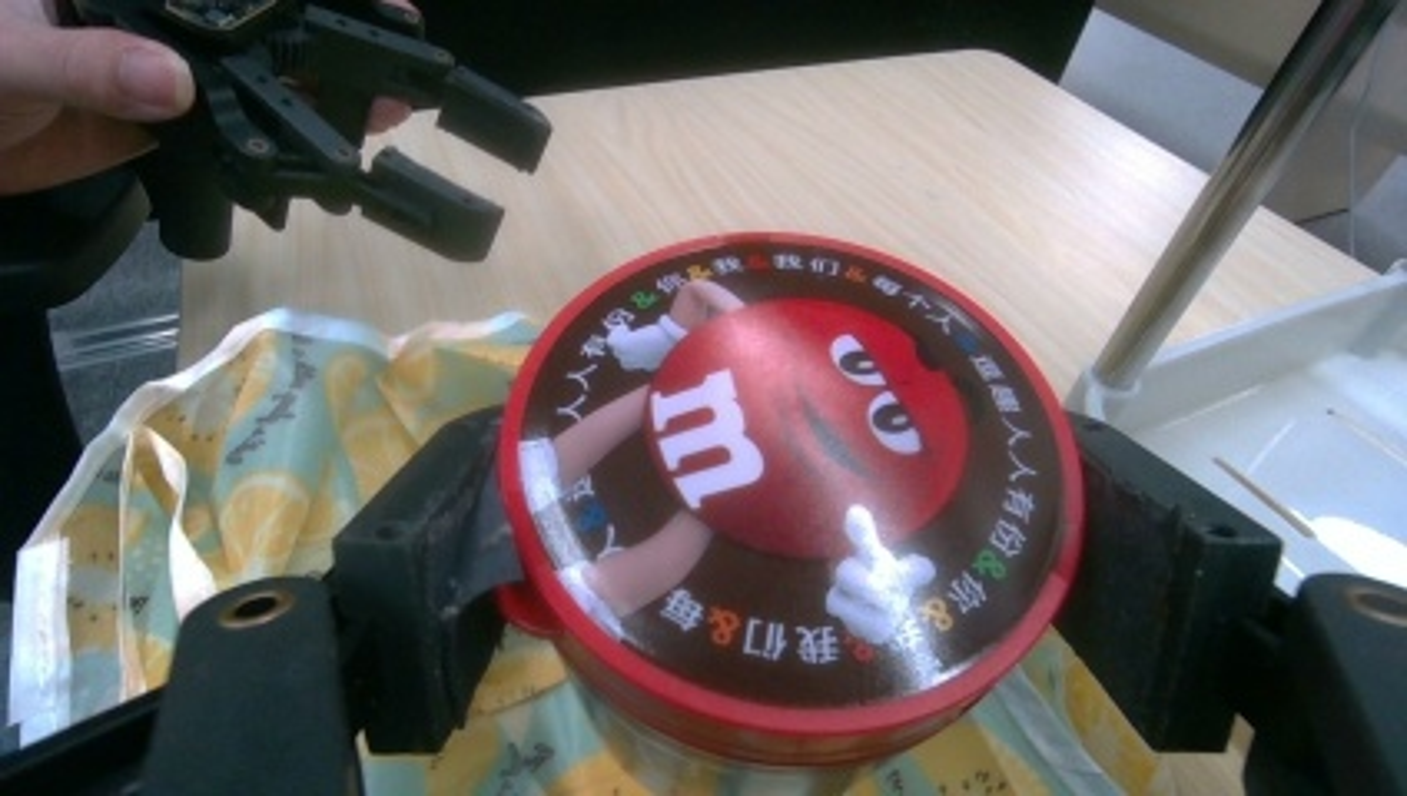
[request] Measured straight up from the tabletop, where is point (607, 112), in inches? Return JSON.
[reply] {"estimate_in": 0.0}
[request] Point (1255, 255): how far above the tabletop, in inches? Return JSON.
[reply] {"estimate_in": 0.0}
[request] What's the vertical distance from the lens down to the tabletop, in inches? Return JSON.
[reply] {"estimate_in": 8.6}
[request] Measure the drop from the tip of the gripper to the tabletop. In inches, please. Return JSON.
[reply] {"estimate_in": 5.2}
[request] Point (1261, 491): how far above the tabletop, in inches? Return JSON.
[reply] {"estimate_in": 1.4}
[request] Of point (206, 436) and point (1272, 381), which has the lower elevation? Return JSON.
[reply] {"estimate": "point (1272, 381)"}
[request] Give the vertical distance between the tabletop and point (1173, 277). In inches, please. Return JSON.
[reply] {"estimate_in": 4.5}
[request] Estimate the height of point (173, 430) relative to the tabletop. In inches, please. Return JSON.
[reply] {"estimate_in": 2.7}
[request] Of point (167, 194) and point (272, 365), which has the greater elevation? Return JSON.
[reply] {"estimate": "point (272, 365)"}
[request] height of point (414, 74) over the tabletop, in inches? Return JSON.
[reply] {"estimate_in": 4.1}
